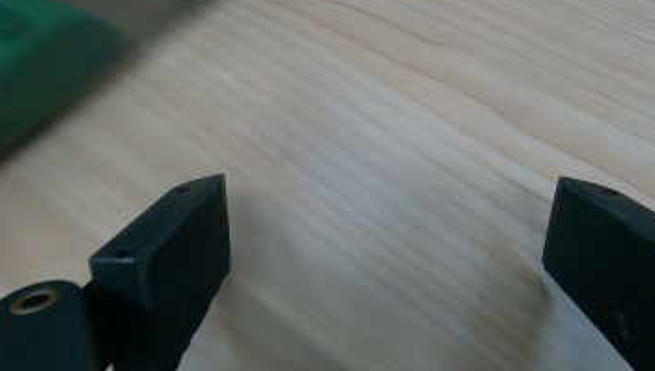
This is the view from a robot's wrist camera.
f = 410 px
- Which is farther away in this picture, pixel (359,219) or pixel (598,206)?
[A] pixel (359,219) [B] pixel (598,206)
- A
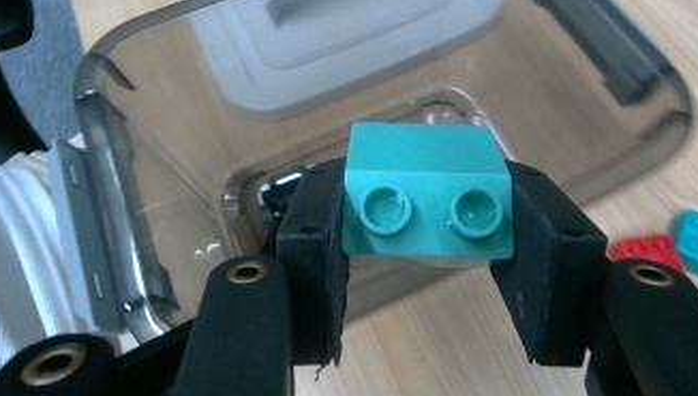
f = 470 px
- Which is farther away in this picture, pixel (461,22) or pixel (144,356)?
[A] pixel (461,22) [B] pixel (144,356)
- A
